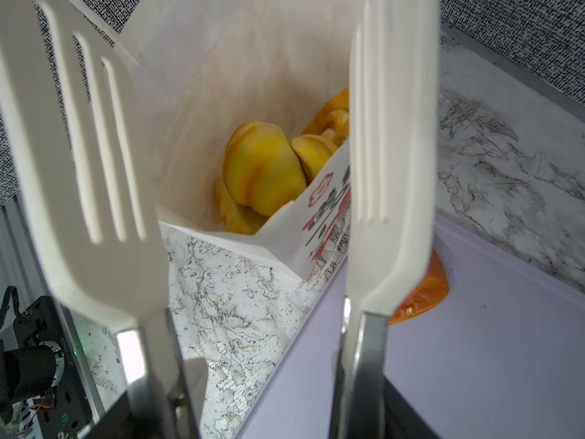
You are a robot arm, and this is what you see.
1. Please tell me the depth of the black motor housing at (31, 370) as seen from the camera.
It's 32.2 cm away.
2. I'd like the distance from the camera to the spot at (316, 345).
I'd say 33.3 cm.
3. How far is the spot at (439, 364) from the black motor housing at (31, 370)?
Best guess: 50.8 cm.
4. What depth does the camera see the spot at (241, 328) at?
Looks like 35.1 cm.
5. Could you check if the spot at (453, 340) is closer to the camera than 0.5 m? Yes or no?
Yes.
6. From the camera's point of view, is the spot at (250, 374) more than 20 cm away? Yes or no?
Yes.
